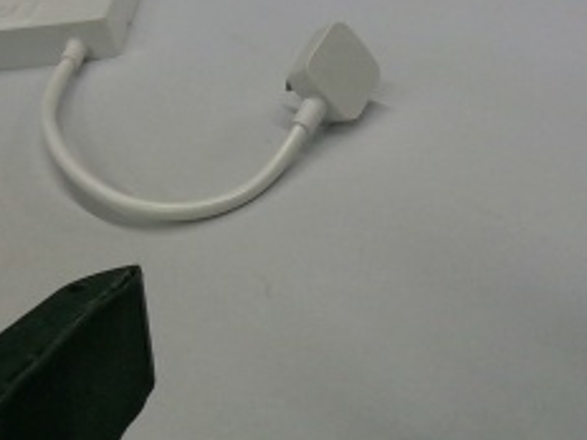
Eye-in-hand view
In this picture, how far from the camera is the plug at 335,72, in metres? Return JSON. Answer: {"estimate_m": 0.245}
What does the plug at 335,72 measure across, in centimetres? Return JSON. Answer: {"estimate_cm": 3.6}
